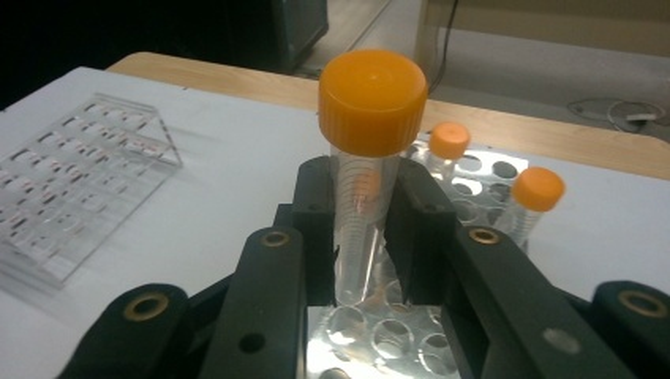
Would you mind estimating how wide the orange screw cap at (449,135) is, in cm? Answer: 2.0 cm
Please tell me whether the orange-capped tube at (373,87) or the orange screw cap at (449,135) is farther from the camera. Answer: the orange screw cap
Kindly provide the distance between the orange-capped tube at (373,87) and the orange screw cap at (449,135). I need it in cm. Answer: 13.8 cm
